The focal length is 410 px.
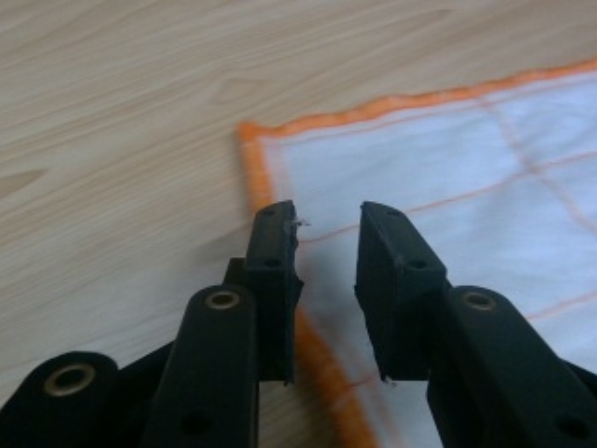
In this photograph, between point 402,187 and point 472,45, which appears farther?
point 472,45

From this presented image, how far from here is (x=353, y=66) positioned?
0.530 feet

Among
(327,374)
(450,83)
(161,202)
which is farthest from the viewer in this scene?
(450,83)

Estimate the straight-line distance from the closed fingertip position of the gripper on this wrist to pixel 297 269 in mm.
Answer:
13

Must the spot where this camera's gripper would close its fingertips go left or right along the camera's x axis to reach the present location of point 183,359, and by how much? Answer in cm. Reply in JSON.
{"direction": "left", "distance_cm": 2.3}

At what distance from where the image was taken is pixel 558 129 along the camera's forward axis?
150mm

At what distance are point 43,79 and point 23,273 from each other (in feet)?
0.267

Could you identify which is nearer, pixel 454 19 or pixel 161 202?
pixel 161 202

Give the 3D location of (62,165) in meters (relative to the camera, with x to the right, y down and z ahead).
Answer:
(-0.081, -0.020, 0.136)

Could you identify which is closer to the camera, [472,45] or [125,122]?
[125,122]

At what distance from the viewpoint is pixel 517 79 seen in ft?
0.528

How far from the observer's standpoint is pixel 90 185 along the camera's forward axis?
133 millimetres

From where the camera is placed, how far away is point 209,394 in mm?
52

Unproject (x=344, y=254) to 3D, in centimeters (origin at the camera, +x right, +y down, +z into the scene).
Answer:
(1.4, 0.9, 12.5)

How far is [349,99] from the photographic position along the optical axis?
153mm

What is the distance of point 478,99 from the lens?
15.5 centimetres

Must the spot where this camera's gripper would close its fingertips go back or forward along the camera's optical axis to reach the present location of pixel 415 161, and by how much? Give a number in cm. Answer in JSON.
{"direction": "forward", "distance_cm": 2.8}

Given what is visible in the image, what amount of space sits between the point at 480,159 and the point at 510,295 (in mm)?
49

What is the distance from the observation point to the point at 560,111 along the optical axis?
0.506 feet

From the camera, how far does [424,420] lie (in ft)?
0.343

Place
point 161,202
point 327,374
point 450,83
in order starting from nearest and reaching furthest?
1. point 327,374
2. point 161,202
3. point 450,83

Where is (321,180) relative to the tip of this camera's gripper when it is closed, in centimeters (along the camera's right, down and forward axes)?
(0.1, -2.2, 2.3)

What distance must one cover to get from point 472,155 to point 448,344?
96mm

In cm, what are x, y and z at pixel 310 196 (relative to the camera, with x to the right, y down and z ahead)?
(0.4, -0.9, 13.4)

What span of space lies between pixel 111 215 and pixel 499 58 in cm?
16.0

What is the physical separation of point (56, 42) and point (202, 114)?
7.5 centimetres

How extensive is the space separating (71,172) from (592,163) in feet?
0.592
